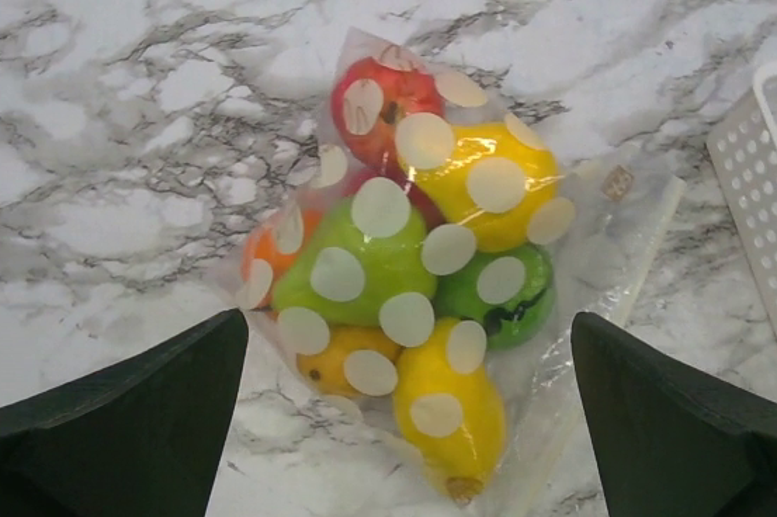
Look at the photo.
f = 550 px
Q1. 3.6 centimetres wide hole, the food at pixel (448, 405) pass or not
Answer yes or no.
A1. No.

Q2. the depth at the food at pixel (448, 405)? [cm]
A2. 29.6 centimetres.

